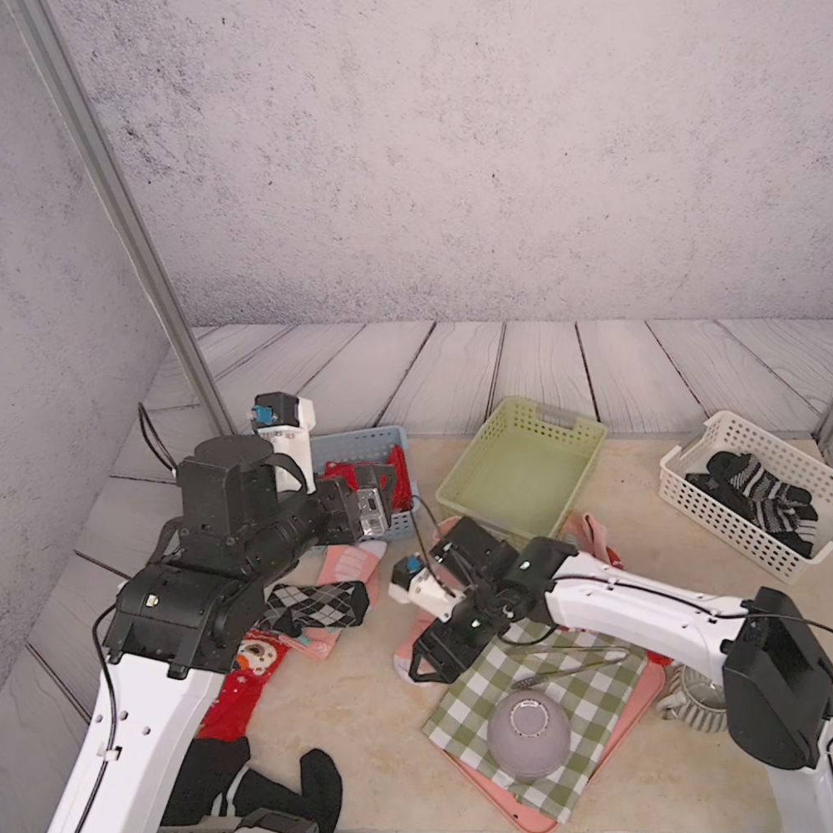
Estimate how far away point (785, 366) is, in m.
1.16
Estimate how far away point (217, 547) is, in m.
0.46
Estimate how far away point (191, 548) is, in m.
0.47
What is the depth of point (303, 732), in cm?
87.1
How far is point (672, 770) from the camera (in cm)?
83.8
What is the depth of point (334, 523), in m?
0.58
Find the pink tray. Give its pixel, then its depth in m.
(648, 692), 0.887 m
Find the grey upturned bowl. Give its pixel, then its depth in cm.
(529, 733), 79.8 cm
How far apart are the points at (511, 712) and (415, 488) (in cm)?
40.3
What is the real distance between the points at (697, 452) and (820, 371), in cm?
27.4
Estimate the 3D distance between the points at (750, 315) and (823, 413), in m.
0.30
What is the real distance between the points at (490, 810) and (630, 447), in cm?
70.9
